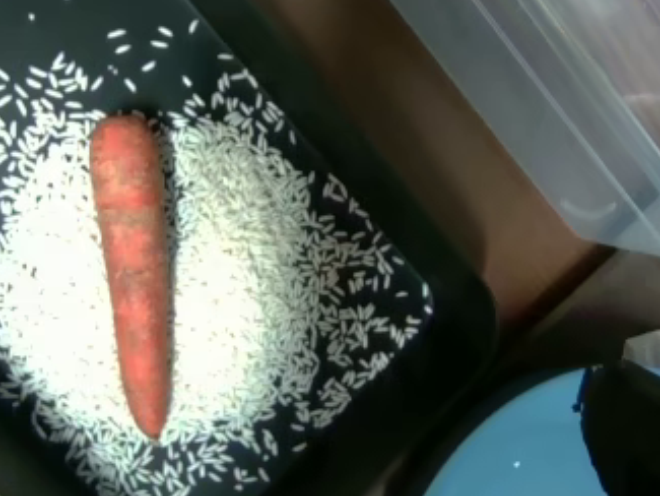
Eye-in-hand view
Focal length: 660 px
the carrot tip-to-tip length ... 13 cm
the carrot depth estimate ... 25 cm
